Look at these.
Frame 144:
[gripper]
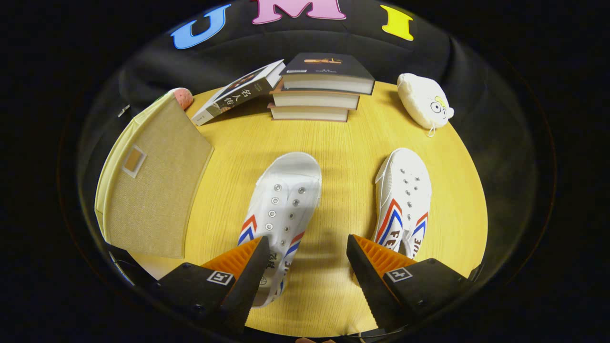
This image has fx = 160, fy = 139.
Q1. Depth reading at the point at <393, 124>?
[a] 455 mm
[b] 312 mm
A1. b

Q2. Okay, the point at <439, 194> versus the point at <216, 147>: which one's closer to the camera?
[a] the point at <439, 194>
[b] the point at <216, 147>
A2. a

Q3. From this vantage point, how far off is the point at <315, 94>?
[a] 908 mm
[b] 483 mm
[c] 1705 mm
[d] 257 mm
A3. d

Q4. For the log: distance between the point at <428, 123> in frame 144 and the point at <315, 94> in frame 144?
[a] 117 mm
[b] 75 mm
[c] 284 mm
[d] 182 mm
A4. c

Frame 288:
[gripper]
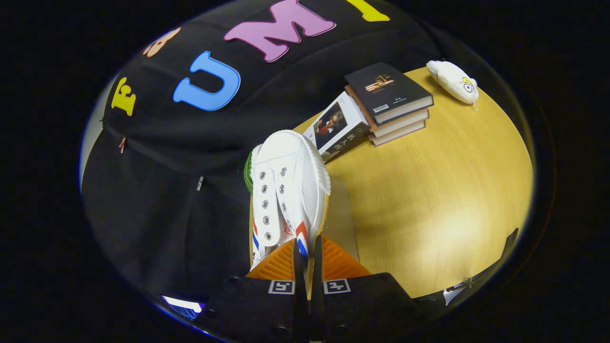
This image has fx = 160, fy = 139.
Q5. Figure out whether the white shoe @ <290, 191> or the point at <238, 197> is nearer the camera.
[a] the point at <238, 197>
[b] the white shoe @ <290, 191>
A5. b

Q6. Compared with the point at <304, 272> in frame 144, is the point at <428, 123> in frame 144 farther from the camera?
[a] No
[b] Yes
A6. b

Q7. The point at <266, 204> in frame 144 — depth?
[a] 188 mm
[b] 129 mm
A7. a

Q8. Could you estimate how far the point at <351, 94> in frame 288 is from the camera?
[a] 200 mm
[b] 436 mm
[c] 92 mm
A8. b

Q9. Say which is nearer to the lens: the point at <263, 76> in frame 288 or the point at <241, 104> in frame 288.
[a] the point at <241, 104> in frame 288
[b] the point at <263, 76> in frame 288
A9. b

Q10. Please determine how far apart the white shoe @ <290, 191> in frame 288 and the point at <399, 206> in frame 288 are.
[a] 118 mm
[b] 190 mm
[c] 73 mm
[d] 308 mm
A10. d

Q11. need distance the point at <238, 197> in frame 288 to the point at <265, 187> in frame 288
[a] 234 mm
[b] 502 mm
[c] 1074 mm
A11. c

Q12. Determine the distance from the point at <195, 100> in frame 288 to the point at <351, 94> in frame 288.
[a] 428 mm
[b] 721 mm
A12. b

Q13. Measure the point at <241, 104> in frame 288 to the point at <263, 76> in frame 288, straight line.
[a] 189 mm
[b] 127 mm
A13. a

